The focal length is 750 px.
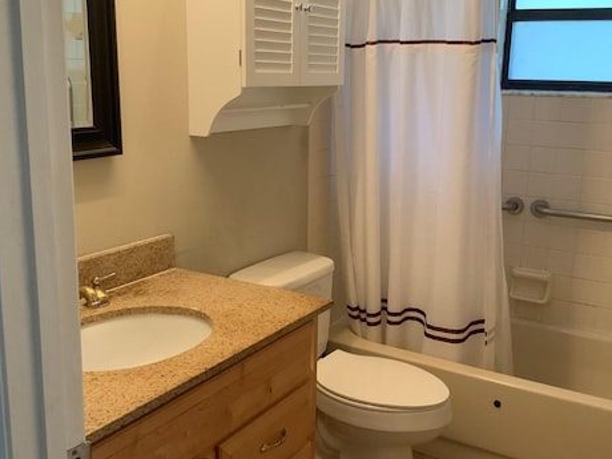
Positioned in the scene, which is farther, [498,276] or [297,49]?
[498,276]

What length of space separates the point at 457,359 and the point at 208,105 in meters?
1.35

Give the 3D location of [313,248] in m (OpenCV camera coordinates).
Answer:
(0.03, 0.07, 2.94)

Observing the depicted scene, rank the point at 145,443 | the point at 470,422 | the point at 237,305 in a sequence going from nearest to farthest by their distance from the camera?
the point at 145,443, the point at 237,305, the point at 470,422

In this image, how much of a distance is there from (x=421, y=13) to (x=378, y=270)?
95 cm

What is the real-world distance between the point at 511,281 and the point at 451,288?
782mm

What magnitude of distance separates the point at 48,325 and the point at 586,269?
2.76 meters

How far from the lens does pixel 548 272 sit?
3287mm

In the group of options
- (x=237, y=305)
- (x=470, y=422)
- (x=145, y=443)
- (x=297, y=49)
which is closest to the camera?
(x=145, y=443)

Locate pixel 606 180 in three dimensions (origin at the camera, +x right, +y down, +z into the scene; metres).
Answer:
(1.24, -0.20, 3.08)

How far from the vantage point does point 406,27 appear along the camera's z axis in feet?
8.53

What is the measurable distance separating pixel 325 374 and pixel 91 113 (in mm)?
1137

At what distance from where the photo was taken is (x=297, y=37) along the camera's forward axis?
2.26 metres

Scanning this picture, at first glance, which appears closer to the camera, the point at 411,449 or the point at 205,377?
the point at 205,377

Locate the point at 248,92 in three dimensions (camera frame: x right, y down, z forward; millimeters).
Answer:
(-170, -404, 2207)

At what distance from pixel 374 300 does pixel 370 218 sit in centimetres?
33

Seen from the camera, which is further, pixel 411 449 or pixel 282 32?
pixel 411 449

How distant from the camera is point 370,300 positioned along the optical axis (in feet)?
9.47

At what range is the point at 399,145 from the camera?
8.88ft

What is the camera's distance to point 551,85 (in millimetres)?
3194

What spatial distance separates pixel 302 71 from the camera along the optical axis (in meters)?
2.32

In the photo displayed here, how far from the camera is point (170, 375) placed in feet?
4.82

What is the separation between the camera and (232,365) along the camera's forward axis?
1603mm
